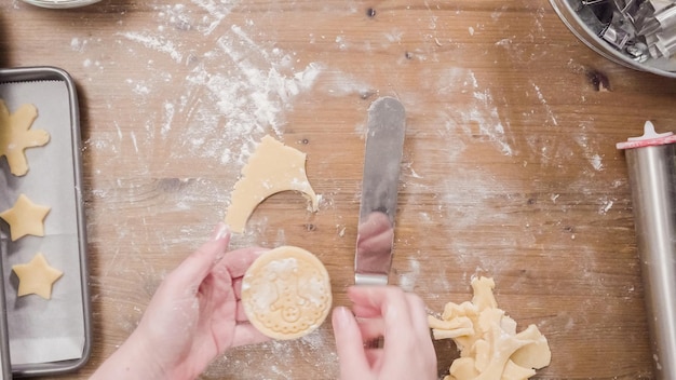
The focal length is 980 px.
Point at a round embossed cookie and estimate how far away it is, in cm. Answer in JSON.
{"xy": [286, 293], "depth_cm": 88.4}
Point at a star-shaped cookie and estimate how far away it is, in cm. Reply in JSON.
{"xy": [36, 276], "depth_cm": 91.0}
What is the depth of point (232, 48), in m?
0.93
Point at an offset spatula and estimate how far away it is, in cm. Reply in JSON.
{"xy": [380, 192], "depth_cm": 92.1}
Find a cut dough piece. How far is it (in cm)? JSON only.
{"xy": [268, 180], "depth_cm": 92.4}
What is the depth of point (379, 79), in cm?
93.7
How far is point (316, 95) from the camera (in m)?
0.93
